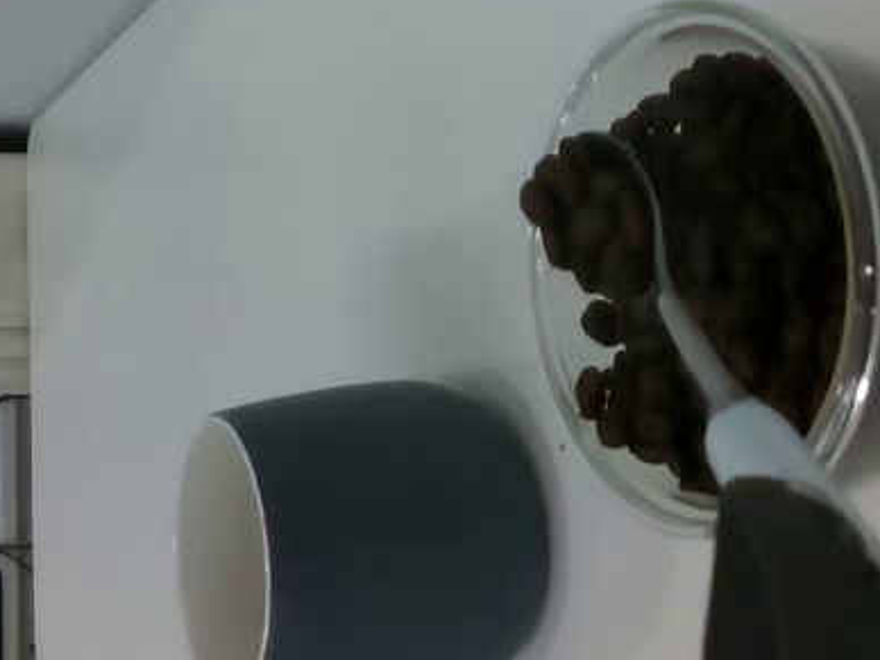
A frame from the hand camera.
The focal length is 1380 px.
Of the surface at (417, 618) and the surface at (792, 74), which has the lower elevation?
the surface at (417, 618)
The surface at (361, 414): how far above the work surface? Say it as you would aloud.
five centimetres
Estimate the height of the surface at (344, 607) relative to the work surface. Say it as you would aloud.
seven centimetres
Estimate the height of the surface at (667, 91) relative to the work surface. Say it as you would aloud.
seven centimetres
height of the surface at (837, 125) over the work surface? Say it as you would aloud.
seven centimetres
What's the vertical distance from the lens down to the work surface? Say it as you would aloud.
twenty-three centimetres
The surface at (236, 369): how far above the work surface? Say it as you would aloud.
zero centimetres
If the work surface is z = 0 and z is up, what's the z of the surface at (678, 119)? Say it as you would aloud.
seven centimetres
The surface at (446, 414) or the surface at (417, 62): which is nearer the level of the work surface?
the surface at (417, 62)
